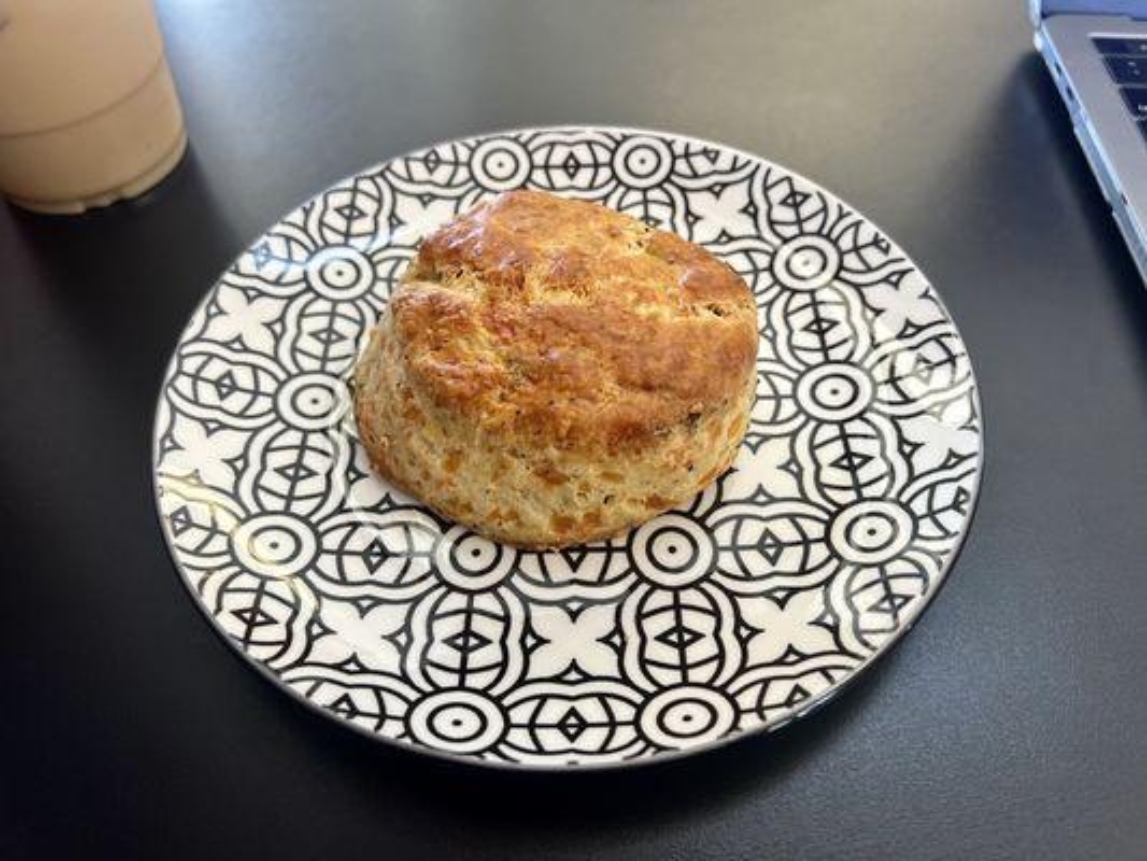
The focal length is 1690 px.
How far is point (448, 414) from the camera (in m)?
0.39
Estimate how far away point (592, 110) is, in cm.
52.9
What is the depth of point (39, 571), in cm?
41.1
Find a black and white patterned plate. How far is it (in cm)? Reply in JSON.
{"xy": [607, 605], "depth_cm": 38.9}
